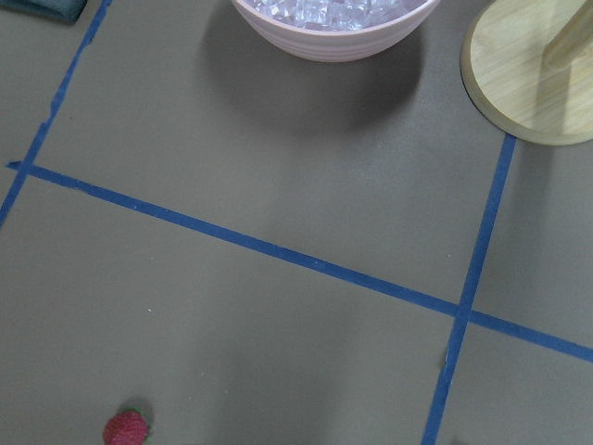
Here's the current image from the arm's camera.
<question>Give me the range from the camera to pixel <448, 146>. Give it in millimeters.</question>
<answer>Approximately 369 millimeters.</answer>
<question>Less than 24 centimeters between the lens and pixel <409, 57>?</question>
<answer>No.</answer>
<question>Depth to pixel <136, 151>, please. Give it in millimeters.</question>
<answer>Approximately 383 millimeters.</answer>
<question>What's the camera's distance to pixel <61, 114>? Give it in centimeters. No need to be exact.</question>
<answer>Approximately 39 centimeters.</answer>
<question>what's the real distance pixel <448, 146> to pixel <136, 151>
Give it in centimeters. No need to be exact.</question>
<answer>Approximately 27 centimeters.</answer>
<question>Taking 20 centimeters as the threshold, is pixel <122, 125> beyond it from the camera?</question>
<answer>Yes.</answer>
